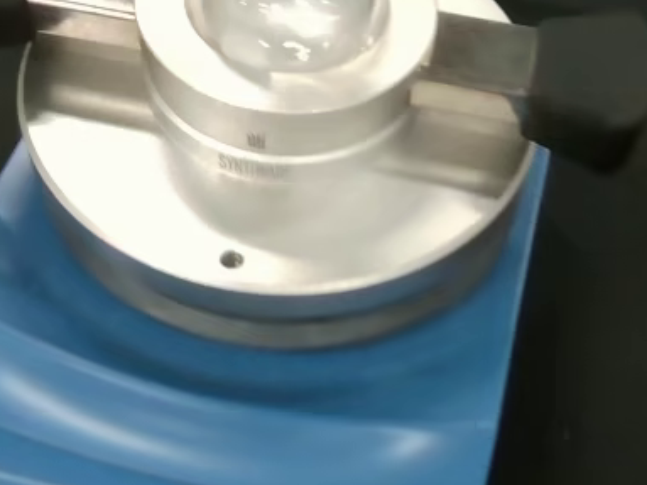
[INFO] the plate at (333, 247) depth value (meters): 0.257
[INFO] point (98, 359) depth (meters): 0.271
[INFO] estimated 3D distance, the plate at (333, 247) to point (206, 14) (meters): 0.064
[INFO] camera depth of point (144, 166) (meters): 0.269
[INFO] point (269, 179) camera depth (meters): 0.260
